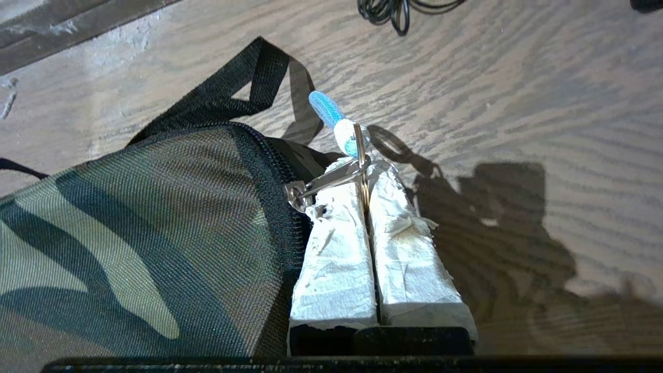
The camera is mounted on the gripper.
the bag at 130,233 distance from viewpoint: 0.166 m
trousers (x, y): no trousers visible
